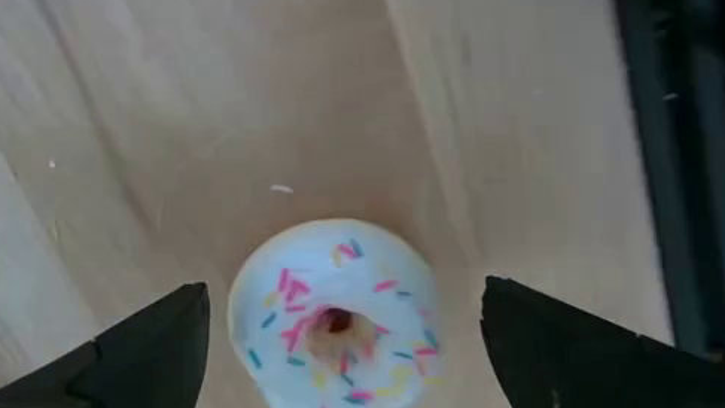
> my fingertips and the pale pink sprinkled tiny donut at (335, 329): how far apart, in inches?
Roughly 0.4 inches.
